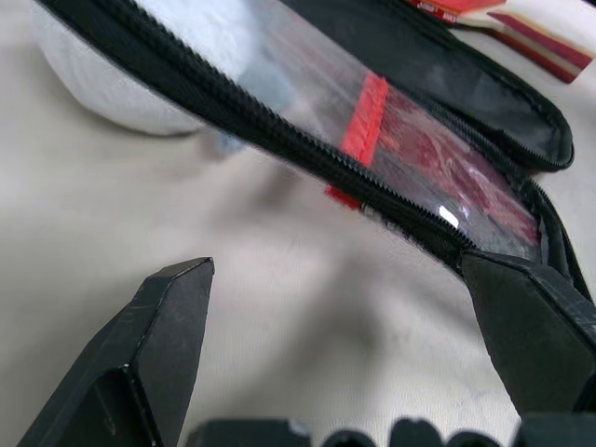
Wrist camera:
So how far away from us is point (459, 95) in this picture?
Point (459, 95) sits about 23.7 cm away.
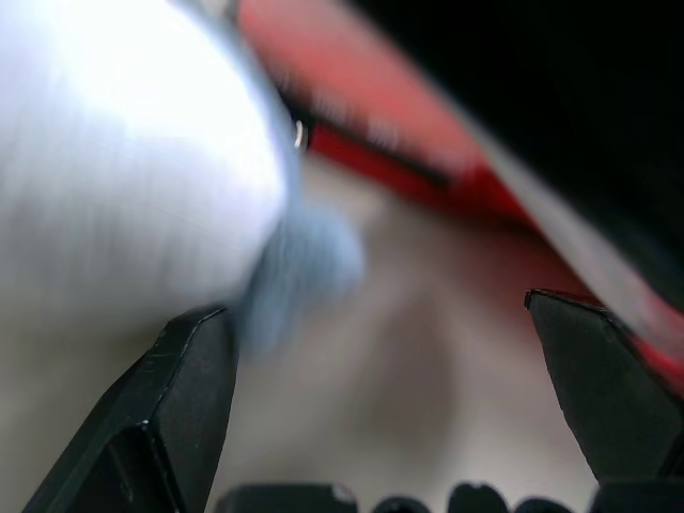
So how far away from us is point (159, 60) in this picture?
Point (159, 60) sits about 7.1 cm away.
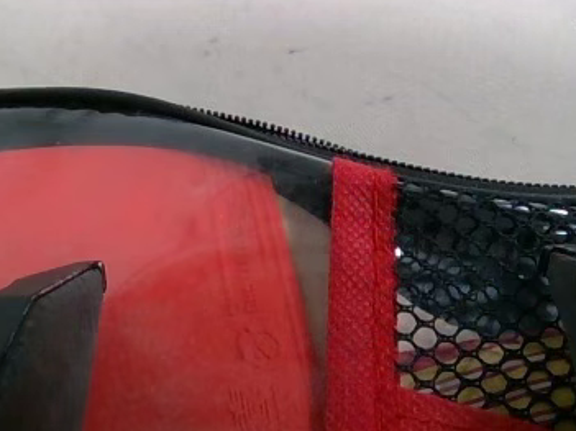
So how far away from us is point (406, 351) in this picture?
Point (406, 351) sits about 10.3 cm away.
